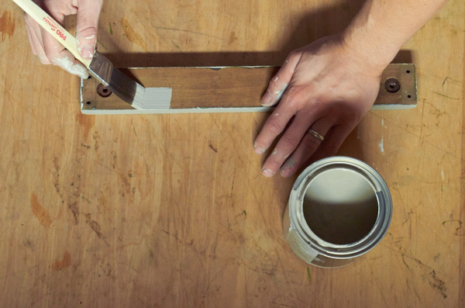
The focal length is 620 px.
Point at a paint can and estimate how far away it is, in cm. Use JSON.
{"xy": [337, 212], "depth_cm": 66.9}
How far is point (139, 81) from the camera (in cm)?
75.9
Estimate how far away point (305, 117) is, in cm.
74.7
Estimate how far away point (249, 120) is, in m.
0.769
